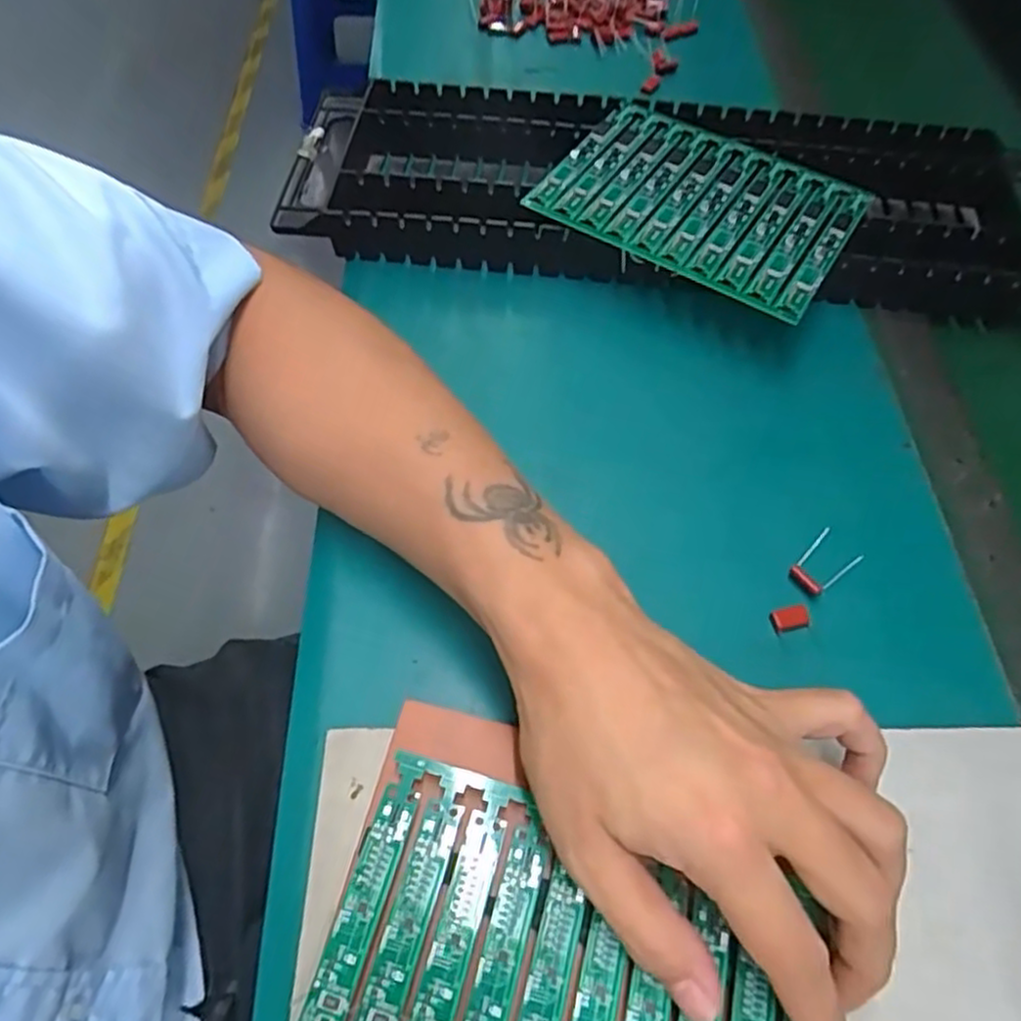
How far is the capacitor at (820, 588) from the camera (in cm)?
32.9
